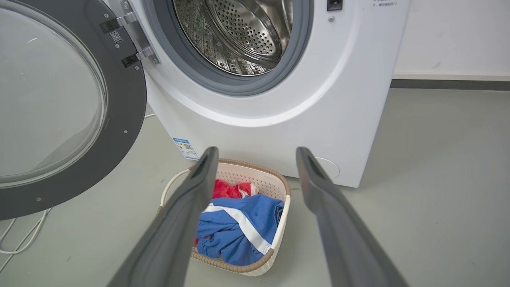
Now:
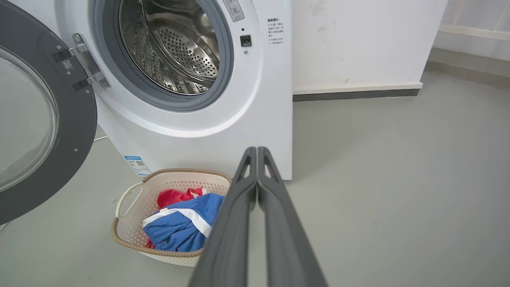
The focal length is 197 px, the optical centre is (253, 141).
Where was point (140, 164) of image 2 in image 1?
[187, 148]
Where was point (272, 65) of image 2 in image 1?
[370, 39]
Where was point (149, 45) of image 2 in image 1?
[202, 17]
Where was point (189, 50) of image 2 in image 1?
[244, 22]
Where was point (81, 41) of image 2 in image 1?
[130, 9]
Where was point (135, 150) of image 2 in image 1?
[183, 133]
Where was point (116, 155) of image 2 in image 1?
[164, 135]
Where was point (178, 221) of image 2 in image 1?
[224, 221]
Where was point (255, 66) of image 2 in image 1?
[341, 40]
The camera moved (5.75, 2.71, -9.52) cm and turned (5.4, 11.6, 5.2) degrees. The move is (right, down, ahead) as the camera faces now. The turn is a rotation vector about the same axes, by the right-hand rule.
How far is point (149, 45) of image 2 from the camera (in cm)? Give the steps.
Match in image 1: (202, 17)
Lens distortion: small
With the camera's turn undone = (202, 17) rotated by (-5.4, -11.6, -5.2) degrees = (150, 40)
Shift in y = 40 - 45 = -5 px, too small to triangulate
Estimated depth ≈ 79.2 cm
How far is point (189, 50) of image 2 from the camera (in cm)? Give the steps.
Match in image 1: (244, 22)
Lens distortion: small
With the camera's turn undone = (244, 22) rotated by (-5.4, -11.6, -5.2) degrees = (195, 46)
Shift in x = 195 - 189 = 6 px, too small to triangulate
Estimated depth ≈ 82.1 cm
